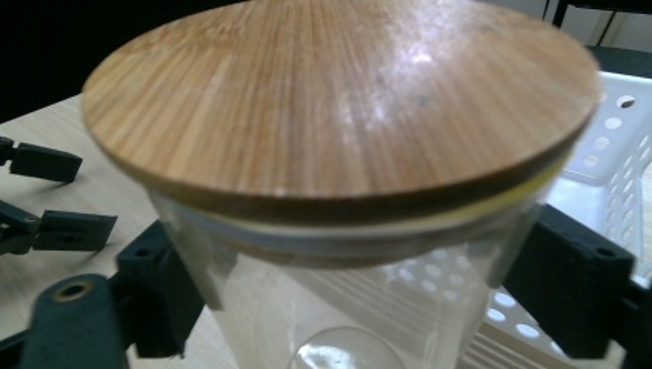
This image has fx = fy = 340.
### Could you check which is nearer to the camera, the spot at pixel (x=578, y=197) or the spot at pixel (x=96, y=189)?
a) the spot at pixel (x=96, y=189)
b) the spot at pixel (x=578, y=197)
b)

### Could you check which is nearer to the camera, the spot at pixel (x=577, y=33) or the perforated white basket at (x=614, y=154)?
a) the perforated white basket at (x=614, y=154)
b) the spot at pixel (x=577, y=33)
a)

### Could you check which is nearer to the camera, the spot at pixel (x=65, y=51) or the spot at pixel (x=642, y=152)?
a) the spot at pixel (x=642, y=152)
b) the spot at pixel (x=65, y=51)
a)

